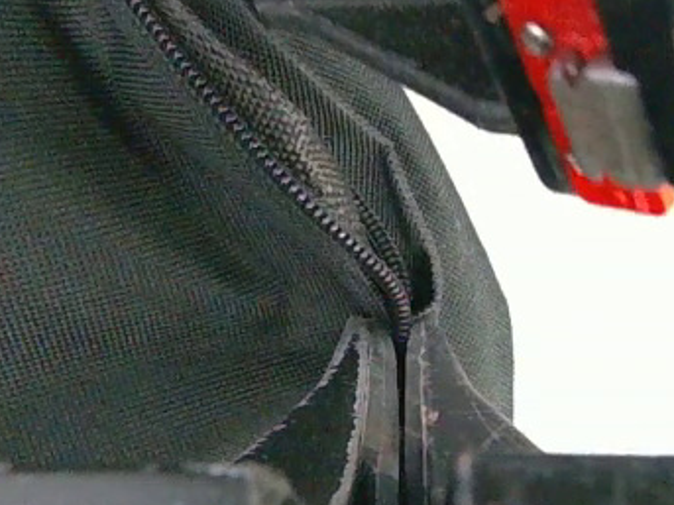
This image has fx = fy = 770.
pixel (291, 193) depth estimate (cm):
14.0
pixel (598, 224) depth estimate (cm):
19.2
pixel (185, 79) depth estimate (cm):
14.0
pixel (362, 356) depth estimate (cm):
12.6
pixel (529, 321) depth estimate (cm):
18.8
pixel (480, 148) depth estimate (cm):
18.4
